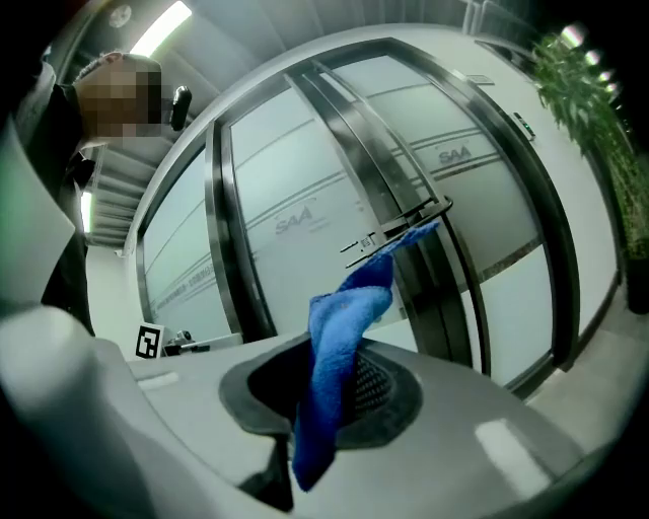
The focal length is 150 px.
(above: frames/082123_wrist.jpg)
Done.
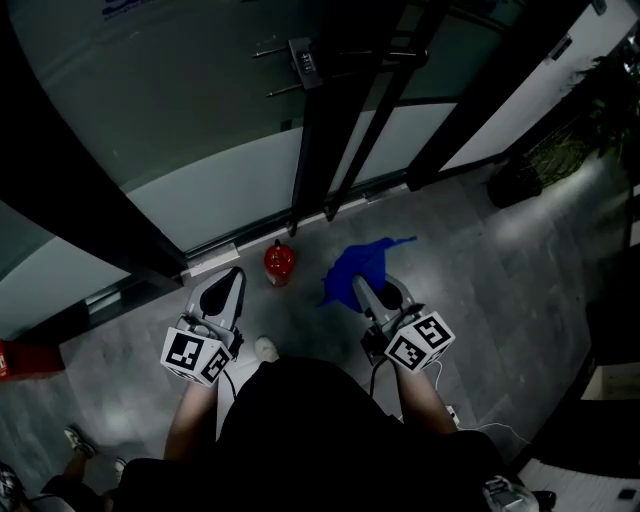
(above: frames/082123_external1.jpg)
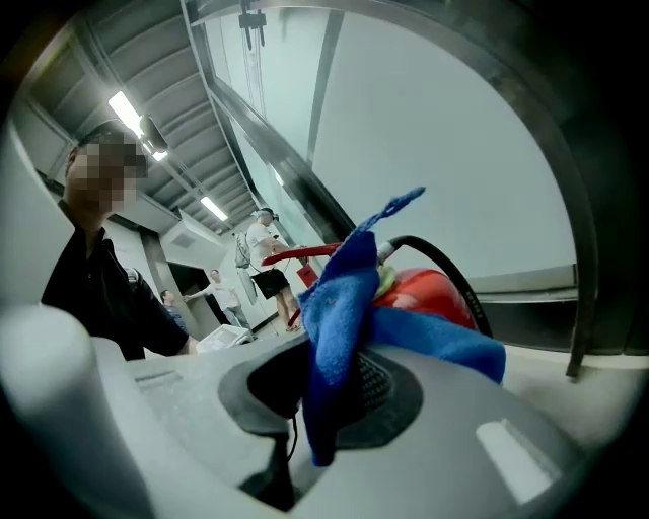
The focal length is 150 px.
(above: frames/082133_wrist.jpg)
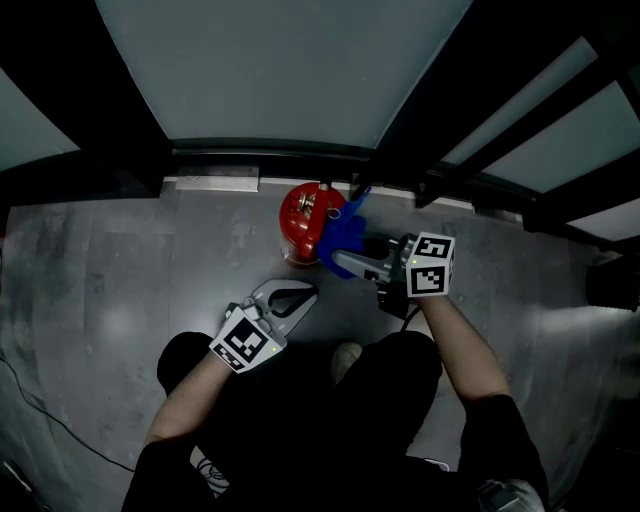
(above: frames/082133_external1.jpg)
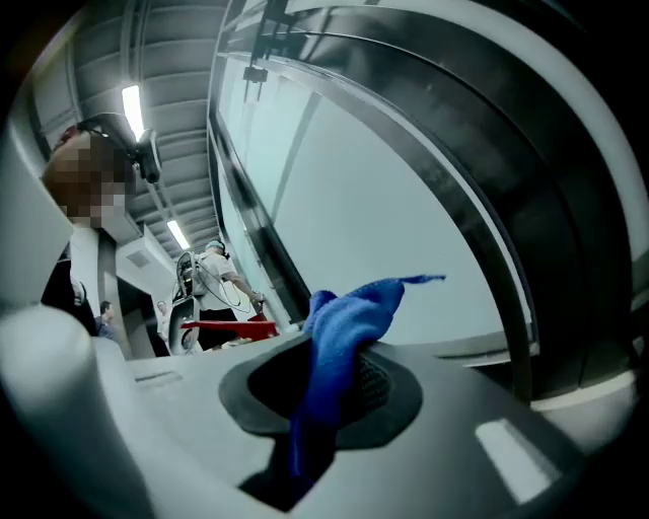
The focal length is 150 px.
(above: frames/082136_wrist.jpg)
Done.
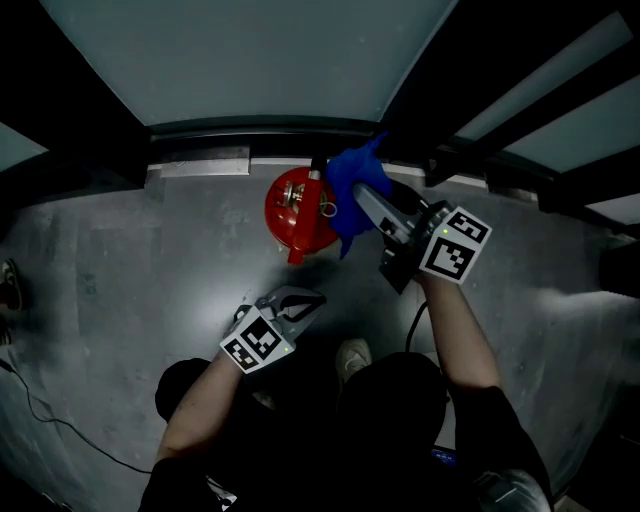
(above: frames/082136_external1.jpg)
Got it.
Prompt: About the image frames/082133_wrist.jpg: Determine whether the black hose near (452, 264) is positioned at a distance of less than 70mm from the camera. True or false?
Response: false

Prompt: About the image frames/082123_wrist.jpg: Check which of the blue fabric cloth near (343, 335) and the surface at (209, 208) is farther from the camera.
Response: The surface at (209, 208) is the more distant one.

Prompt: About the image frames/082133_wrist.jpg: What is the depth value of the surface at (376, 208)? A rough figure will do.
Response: The depth is 457mm.

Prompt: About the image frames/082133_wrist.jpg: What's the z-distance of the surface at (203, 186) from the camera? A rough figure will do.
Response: Maybe 2578mm.

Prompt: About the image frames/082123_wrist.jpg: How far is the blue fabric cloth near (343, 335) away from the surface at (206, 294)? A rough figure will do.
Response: Somewhere around 1123mm.

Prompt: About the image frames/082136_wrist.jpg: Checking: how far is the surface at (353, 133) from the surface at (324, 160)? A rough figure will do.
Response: About 104mm, straight-line.

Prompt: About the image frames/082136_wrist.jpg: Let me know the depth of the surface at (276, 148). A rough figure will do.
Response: 472mm or so.

